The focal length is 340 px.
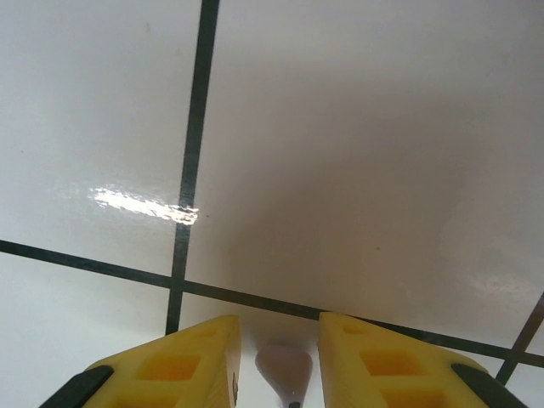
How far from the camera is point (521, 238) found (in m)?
0.08

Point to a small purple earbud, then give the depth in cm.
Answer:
(283, 369), 9.3 cm

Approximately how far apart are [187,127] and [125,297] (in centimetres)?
5.5

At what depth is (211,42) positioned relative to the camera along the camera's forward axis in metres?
0.07

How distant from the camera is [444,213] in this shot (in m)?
0.08

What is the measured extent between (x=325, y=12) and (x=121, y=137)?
5.6cm

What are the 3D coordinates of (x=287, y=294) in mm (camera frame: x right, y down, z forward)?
(5, 25, 95)

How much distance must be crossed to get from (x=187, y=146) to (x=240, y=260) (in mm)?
34

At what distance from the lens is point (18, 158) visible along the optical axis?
0.287 ft

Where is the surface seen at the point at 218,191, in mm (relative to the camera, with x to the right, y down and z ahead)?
(-14, -4, 86)

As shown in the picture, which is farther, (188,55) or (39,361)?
(39,361)

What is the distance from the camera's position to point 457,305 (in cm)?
9.2

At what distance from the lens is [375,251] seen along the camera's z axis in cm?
8.9

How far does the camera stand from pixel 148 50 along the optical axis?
0.08m

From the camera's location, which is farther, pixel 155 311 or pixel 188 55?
pixel 155 311

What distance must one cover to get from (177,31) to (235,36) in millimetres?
13

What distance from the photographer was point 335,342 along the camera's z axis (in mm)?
72
